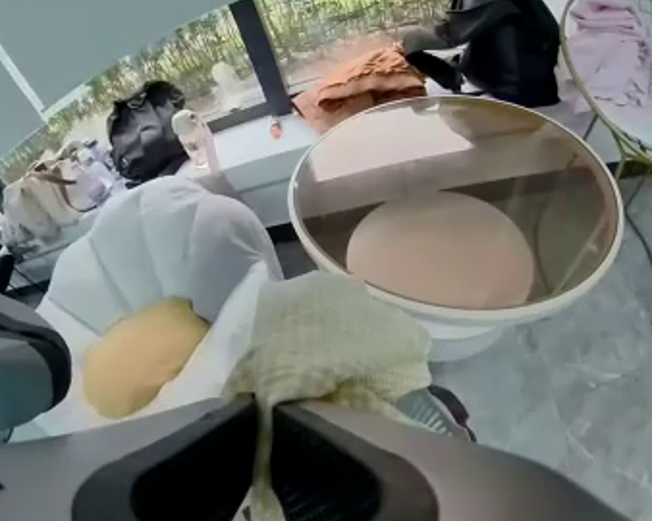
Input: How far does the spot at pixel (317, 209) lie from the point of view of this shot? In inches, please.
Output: 24.5 inches
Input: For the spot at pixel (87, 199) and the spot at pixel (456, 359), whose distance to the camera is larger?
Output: the spot at pixel (87, 199)
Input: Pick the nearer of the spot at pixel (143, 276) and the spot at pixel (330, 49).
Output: the spot at pixel (143, 276)
